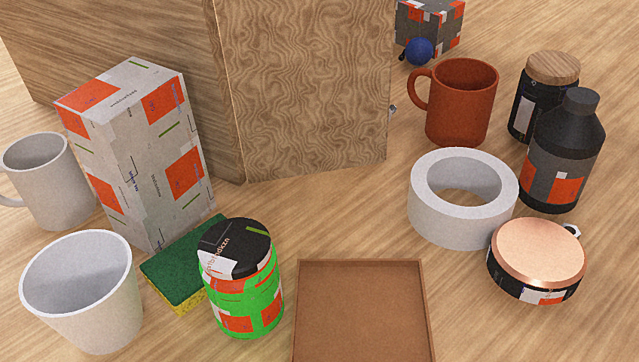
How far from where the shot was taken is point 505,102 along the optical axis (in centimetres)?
69.9

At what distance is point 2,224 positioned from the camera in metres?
0.57

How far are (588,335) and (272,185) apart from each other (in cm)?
35.5

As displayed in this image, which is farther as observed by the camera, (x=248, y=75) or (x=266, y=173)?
(x=266, y=173)

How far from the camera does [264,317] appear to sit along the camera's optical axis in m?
0.43

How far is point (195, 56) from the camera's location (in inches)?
19.21

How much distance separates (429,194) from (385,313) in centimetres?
12.7

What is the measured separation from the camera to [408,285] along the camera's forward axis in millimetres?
481

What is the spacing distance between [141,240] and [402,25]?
1.733 feet

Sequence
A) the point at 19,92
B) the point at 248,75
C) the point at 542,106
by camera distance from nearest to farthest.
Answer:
the point at 248,75, the point at 542,106, the point at 19,92

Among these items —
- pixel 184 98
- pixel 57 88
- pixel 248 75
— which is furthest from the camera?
pixel 57 88

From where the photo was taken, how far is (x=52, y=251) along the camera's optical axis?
43.4 cm

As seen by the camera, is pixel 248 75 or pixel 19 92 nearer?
pixel 248 75

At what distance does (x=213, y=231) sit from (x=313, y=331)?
0.425 ft

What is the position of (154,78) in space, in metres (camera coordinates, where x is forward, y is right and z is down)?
(0.450, -0.148, -0.092)

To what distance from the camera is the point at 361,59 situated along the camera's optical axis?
1.689 feet

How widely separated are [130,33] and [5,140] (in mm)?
299

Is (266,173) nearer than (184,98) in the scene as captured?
No

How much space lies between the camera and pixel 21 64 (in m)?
0.69

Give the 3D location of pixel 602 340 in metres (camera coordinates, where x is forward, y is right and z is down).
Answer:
(0.435, 0.245, 0.138)

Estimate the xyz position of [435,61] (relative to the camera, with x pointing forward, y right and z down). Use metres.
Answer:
(0.787, 0.181, -0.187)

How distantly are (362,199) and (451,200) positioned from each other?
10.0cm

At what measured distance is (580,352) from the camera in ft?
1.40
